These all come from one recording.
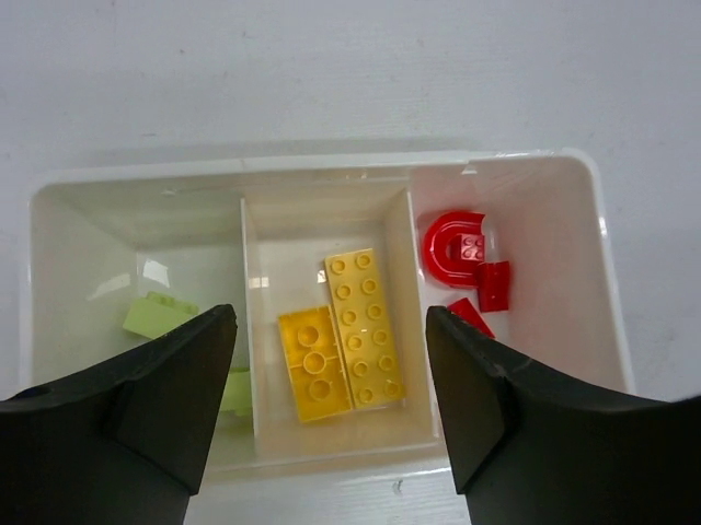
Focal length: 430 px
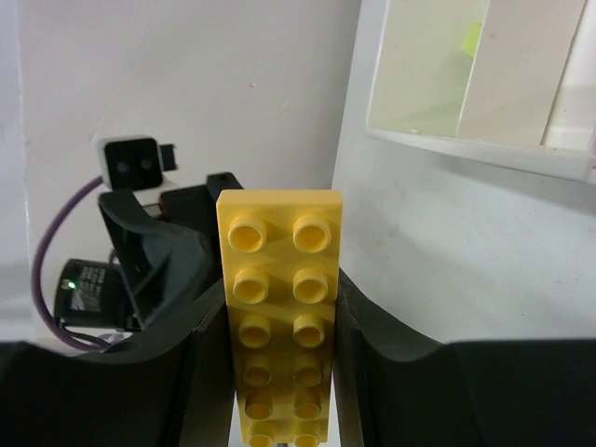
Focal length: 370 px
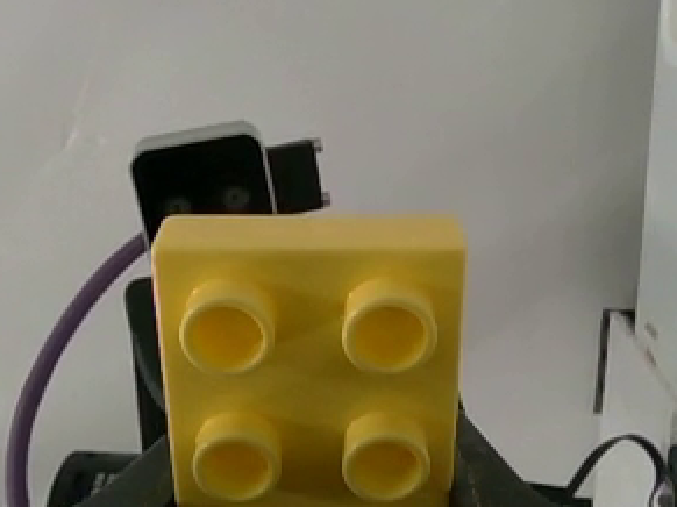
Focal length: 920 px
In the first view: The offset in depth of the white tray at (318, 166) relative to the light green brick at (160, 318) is -3.9 cm.
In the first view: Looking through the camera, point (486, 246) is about 28.7 cm away.
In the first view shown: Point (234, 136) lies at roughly 29.0 cm from the camera.
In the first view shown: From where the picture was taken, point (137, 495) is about 8.3 cm away.
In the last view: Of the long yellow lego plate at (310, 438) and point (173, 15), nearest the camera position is the long yellow lego plate at (310, 438).
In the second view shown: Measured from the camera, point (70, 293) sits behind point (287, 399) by 16.5 cm.
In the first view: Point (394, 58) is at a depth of 31.1 cm.
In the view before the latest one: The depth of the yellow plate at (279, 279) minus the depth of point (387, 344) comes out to 2.9 cm.
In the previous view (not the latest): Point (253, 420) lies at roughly 12.4 cm from the camera.
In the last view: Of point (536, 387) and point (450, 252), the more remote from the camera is point (536, 387).
